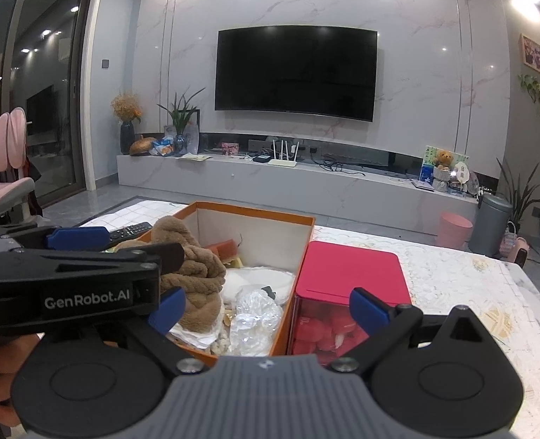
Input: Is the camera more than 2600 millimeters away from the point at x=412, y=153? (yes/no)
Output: No
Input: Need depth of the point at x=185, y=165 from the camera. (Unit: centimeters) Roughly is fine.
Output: ~203 centimeters
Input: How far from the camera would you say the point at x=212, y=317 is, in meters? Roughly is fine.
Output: ~0.27 meters
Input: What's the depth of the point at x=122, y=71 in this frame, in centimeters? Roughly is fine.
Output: ~212 centimeters
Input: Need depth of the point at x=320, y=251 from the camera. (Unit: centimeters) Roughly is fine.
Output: ~31 centimeters
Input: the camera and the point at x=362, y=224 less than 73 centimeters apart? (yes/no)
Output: No
